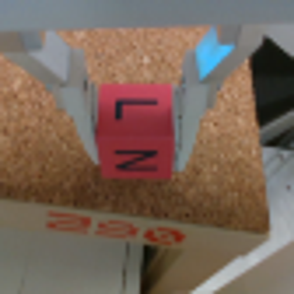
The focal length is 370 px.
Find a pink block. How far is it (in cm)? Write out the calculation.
Position in the image: (134, 131)
Edges: (96, 131), (173, 131)
Span in pixels = 173 − 96 = 77 px
Actual span ≈ 3.9 cm
Depth = focal length × actual span / span in pixels = 370 × 3.9 / 77 = 18.7 cm
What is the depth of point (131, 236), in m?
0.220
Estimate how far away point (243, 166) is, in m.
0.229
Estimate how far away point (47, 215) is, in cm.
20.1
